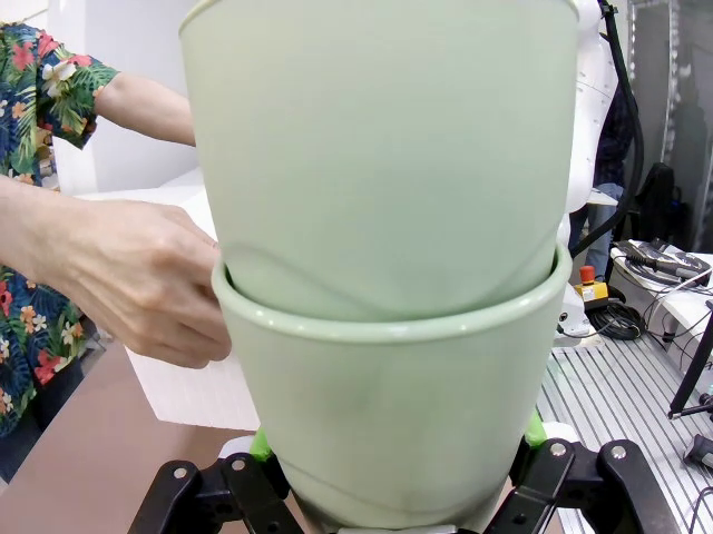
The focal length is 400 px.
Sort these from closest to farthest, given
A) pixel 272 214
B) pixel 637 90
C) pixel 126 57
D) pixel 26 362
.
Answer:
1. pixel 272 214
2. pixel 26 362
3. pixel 126 57
4. pixel 637 90

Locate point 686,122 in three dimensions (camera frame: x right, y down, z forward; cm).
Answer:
(254.1, -117.2, 222.3)

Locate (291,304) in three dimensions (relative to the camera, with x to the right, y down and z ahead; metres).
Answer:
(-0.011, 0.005, 0.067)

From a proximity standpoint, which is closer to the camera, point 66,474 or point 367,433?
point 367,433

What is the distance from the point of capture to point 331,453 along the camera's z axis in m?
0.076

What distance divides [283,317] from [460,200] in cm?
3.3

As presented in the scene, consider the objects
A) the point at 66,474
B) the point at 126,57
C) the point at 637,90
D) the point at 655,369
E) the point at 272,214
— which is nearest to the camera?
the point at 272,214

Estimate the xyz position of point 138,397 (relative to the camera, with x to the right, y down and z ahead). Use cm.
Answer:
(-28.9, 16.3, 46.4)

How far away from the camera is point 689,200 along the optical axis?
2.328m

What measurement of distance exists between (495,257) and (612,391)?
0.793 m

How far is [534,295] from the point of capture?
0.065 metres

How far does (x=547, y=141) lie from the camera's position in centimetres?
5.8

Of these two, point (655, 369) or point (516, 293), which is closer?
point (516, 293)

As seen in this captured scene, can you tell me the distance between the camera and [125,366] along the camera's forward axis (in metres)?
0.519

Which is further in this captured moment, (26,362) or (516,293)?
(26,362)

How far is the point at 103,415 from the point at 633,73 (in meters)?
4.188

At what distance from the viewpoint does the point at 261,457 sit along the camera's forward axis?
0.324 feet

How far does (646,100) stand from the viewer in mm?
2654

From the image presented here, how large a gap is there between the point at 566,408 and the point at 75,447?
758 millimetres

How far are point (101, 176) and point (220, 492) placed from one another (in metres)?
1.705

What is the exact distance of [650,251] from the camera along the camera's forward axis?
0.955 meters

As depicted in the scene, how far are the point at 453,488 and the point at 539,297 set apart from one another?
0.048 meters

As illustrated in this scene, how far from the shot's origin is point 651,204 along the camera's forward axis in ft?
6.090
